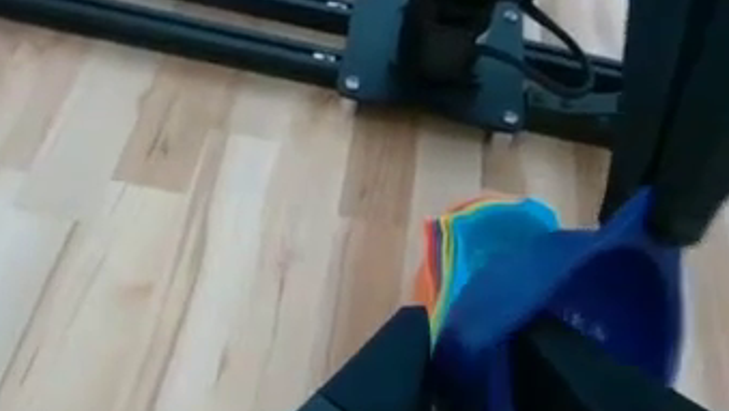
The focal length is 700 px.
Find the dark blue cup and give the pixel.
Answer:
[605, 304]

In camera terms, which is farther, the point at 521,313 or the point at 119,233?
the point at 119,233

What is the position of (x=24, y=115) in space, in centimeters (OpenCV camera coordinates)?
(-20.9, -5.5, 44.0)

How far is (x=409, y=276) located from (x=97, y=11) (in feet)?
0.91

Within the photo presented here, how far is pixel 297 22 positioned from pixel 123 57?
0.404 ft

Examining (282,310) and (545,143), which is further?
(545,143)

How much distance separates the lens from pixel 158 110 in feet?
1.51

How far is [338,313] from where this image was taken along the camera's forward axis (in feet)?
1.28

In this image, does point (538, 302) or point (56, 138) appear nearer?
point (538, 302)

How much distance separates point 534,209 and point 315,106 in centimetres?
18.7

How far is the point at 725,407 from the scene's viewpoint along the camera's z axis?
0.39 m

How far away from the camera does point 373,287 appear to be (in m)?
0.41

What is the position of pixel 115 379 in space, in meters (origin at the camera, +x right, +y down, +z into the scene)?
(-0.123, 0.086, 0.350)

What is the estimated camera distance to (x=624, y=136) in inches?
4.79

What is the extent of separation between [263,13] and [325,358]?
0.27m

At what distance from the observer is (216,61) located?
490 millimetres

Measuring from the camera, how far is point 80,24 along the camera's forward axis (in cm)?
48.1

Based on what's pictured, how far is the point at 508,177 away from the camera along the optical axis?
1.556 feet
